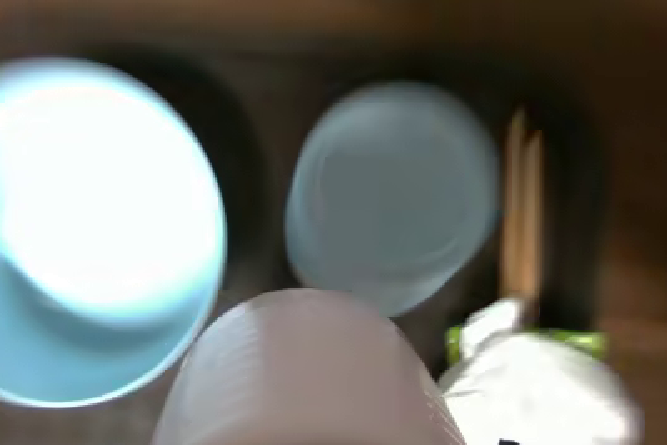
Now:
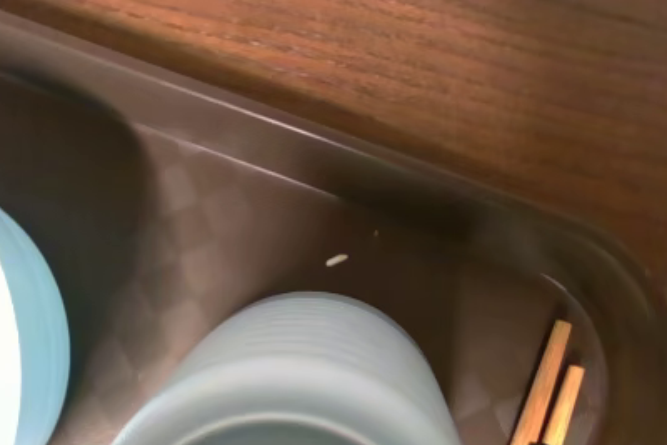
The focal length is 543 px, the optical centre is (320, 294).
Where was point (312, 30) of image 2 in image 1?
out of view
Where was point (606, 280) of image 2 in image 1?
[541, 82]
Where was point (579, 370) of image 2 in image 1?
[537, 138]
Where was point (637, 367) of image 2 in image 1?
[576, 129]
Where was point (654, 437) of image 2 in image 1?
[600, 172]
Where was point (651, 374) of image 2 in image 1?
[586, 132]
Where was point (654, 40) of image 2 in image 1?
out of view
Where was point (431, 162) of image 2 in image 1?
[412, 41]
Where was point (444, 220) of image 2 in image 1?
[430, 74]
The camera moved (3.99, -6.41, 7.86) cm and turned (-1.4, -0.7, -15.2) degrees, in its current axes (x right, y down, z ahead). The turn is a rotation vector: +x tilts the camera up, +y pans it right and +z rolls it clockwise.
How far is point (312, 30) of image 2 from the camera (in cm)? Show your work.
Same point in image 1: out of view, so can't triangulate
Estimated depth ≈ 15.8 cm
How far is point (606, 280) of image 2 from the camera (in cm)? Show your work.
Same point in image 1: (541, 82)
Lens distortion: small
Without the rotation = (541, 82) rotated by (1.4, 0.7, 15.2) degrees = (601, 133)
Disparity in y = 133 − 280 = -147 px
Pixels from centre = 133 − 294 = -161 px
Depth = (focal length × move down − pixels from centre × move ahead) ÷ disparity = (543 × (-6.41) − (-161) × 7.86) ÷ (-147) = (-3480.63 − (-1265.46)) ÷ (-147) = -2215.17 ÷ (-147) = 15.1 cm
